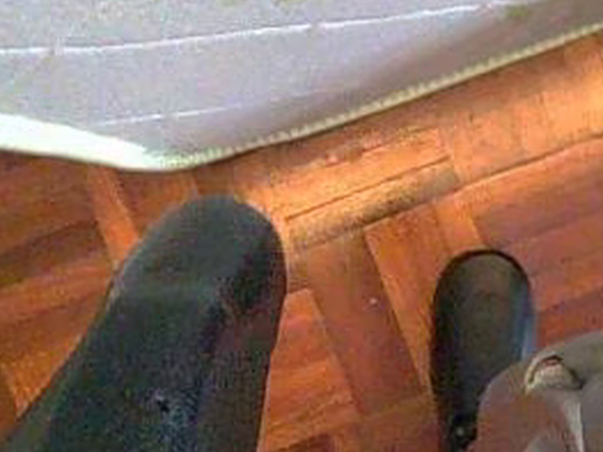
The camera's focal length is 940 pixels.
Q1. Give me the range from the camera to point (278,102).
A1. I'd estimate 493 millimeters.

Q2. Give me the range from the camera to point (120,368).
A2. I'd estimate 70 millimeters.

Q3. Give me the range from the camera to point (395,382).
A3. I'd estimate 640 millimeters.

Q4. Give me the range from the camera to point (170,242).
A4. I'd estimate 92 millimeters.

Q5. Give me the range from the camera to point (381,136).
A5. I'd estimate 634 millimeters.

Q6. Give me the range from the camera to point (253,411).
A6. I'd estimate 94 millimeters.

